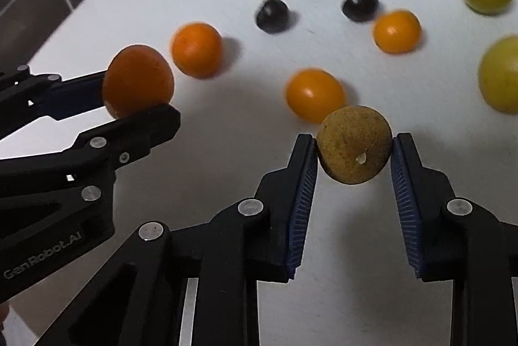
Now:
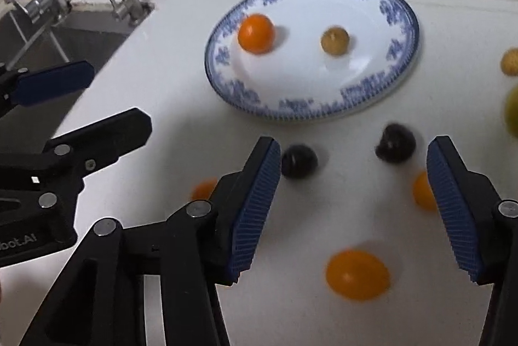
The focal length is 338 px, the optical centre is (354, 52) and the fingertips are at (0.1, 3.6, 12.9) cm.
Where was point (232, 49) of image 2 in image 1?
out of view
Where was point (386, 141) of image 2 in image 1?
out of view
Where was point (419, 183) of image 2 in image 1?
[377, 24]
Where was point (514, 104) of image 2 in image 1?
out of view
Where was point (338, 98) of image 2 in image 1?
out of view
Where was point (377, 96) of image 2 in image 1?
out of view
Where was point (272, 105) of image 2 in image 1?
out of view
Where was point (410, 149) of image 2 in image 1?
[373, 6]
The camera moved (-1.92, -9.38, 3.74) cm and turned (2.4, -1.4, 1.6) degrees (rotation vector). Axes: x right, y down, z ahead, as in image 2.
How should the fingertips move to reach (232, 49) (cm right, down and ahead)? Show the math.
In image 1: out of view, so can't triangulate
Depth ≈ 33.2 cm
Right of the camera ≈ -12.5 cm
Down from the camera ≈ -0.3 cm
Offset = (right, down, depth) - fingertips = (-12.5, -0.3, 33.2) - (0.1, 3.6, 12.9) = (-12.6, -3.9, 20.3) cm
Between the fingers? no
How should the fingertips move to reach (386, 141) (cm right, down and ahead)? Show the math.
In image 1: out of view, so can't triangulate
Depth ≈ 22.7 cm
Right of the camera ≈ 2.2 cm
Down from the camera ≈ 6.2 cm
Offset = (right, down, depth) - fingertips = (2.2, 6.2, 22.7) - (0.1, 3.6, 12.9) = (2.1, 2.6, 9.8) cm
Between the fingers? no
